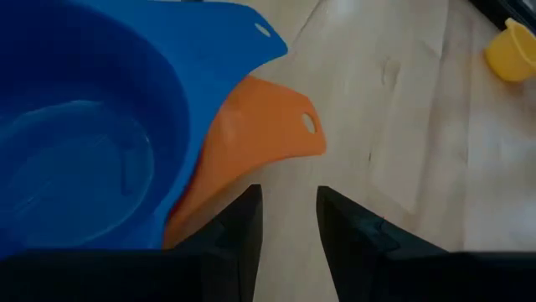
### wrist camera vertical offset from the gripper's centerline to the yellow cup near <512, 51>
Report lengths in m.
0.060 up

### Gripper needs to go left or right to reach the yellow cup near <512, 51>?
right

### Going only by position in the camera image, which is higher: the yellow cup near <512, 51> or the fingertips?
the yellow cup near <512, 51>

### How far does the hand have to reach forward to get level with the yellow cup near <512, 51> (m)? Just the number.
0.226

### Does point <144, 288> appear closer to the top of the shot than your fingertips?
no

